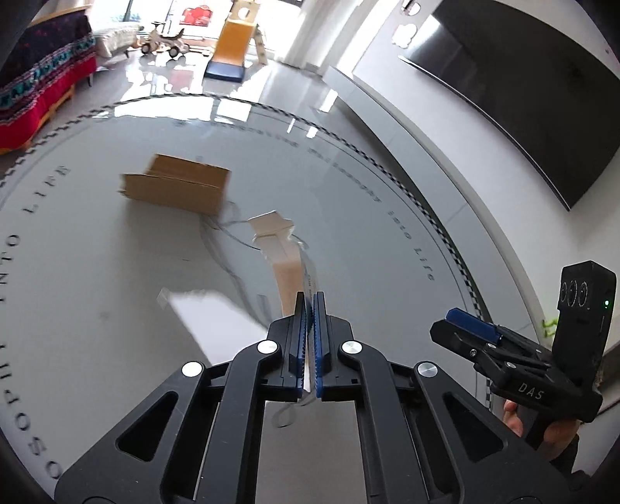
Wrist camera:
Between the torn brown cardboard box @ (174, 190) and the round white table @ (116, 271), the distance is 8.5 centimetres.
The distance between the lens and the torn brown cardboard box @ (174, 190) is 17.6 centimetres.
Out of pixel (465, 293) and the round white table @ (116, 271), closest to the camera is the round white table @ (116, 271).
The range from the camera to pixel (170, 154) is 23.5 centimetres.
The distance from the camera to the white paper sheet @ (209, 314) is 16.3 centimetres.
